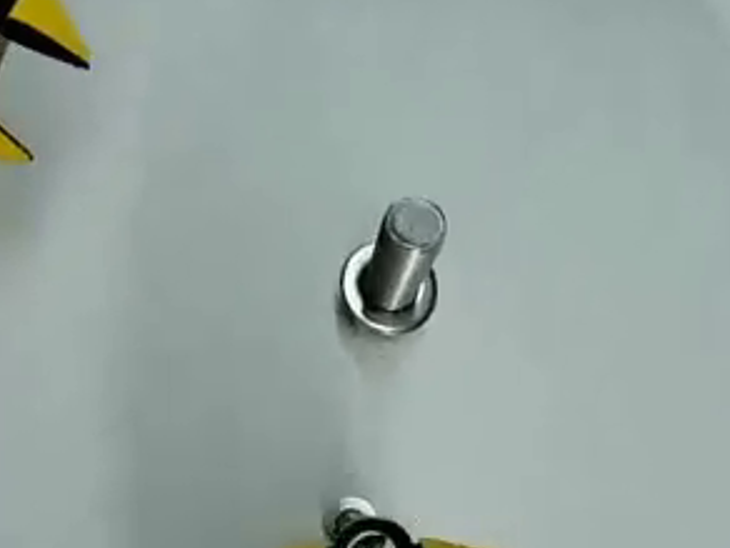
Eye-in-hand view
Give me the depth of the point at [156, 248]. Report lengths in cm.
21.4 cm
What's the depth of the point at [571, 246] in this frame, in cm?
23.8 cm
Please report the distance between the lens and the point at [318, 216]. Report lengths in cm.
22.8 cm
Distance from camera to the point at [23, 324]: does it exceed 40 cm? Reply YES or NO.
NO
